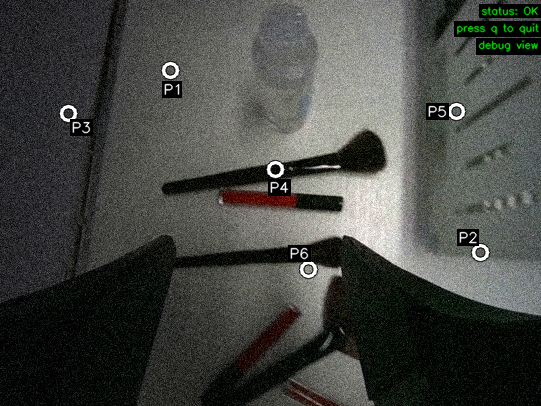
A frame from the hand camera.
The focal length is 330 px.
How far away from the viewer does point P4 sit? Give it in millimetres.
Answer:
about 279 mm
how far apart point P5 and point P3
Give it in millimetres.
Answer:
about 331 mm
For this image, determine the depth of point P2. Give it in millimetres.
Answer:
about 203 mm
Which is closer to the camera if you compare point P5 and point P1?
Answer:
point P5
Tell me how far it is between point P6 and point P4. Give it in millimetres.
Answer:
about 88 mm
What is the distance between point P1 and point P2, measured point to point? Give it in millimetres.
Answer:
about 290 mm
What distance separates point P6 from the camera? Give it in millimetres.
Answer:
about 275 mm
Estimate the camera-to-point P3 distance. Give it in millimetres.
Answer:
about 301 mm
